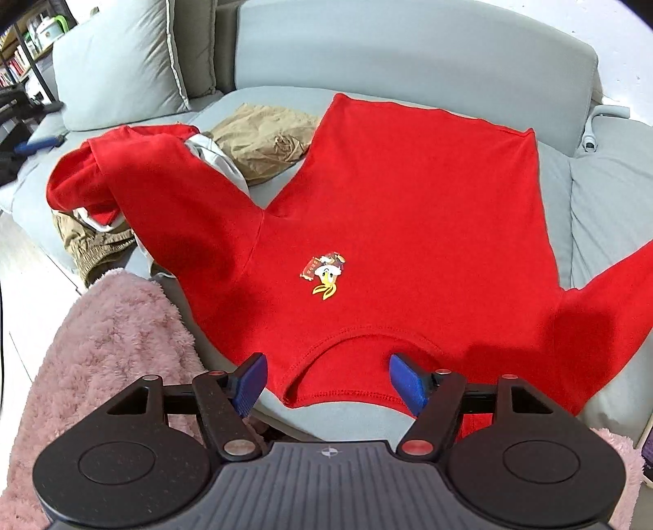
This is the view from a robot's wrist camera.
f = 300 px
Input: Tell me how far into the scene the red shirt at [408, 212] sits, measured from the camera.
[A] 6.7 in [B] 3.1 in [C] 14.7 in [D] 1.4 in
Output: [C] 14.7 in
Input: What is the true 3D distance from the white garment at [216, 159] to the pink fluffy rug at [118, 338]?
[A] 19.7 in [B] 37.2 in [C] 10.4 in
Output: [C] 10.4 in
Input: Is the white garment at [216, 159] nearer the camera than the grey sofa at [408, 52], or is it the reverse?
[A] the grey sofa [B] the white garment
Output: [B] the white garment
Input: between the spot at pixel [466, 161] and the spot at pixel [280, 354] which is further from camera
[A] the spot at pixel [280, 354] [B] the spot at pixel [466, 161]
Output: [B] the spot at pixel [466, 161]
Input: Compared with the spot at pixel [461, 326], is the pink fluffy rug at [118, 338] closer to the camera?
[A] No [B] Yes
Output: [B] Yes
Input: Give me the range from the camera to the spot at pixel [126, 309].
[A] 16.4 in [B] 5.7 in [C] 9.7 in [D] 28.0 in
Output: [C] 9.7 in
